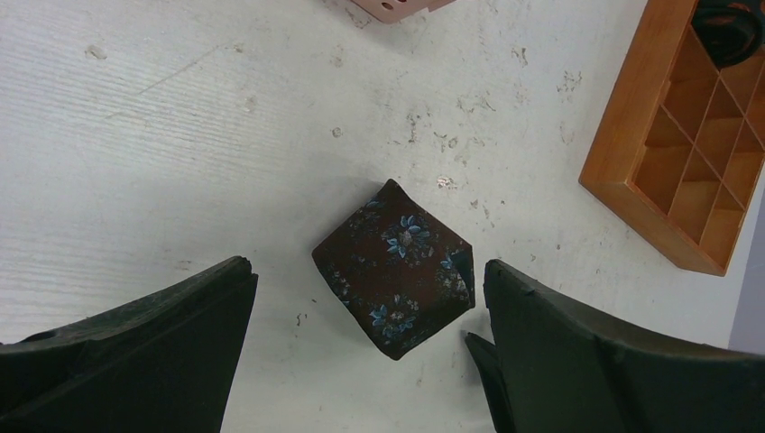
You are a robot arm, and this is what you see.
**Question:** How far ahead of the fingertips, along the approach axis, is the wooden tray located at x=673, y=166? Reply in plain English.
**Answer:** 227 mm forward.

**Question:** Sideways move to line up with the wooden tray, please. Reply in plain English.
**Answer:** Estimate: 314 mm right.

